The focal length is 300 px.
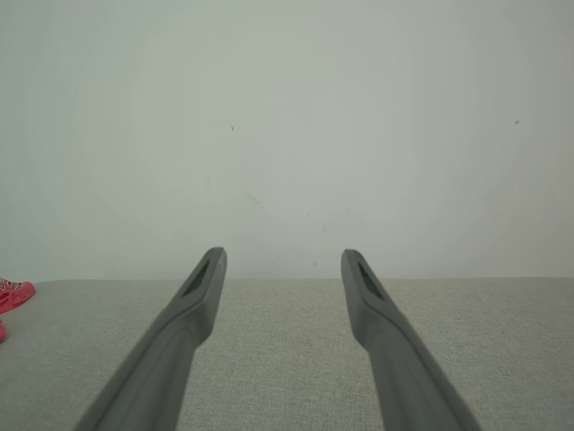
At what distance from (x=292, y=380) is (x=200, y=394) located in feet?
0.265

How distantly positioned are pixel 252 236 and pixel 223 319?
366 mm

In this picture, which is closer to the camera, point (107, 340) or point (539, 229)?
point (107, 340)

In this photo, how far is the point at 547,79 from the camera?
498 millimetres

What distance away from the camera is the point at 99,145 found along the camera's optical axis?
71.3 centimetres

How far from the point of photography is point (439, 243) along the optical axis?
0.635m

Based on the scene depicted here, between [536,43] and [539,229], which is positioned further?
[539,229]

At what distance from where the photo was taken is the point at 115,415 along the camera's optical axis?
5.4 cm

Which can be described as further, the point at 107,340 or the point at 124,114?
the point at 124,114

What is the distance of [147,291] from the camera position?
18.03 inches

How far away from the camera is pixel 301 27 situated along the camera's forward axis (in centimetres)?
55.2

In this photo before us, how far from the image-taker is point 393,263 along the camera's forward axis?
2.200 ft

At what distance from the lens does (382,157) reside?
598 millimetres

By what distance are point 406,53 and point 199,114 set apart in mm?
432

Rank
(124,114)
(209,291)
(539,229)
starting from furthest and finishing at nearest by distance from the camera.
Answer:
1. (124,114)
2. (539,229)
3. (209,291)

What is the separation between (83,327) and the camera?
368 millimetres

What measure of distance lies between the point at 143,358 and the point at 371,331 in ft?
0.191

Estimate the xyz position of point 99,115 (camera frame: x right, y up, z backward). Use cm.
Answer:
(-44.5, 23.7, -68.6)

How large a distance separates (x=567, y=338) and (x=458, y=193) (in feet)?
1.180

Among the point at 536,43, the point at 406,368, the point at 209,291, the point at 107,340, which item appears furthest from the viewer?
the point at 536,43

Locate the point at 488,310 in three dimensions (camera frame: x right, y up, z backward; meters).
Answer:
(0.233, -0.110, -0.337)

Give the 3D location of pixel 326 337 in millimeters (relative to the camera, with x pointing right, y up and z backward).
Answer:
(41, -128, -309)

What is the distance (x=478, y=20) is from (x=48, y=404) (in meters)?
0.785
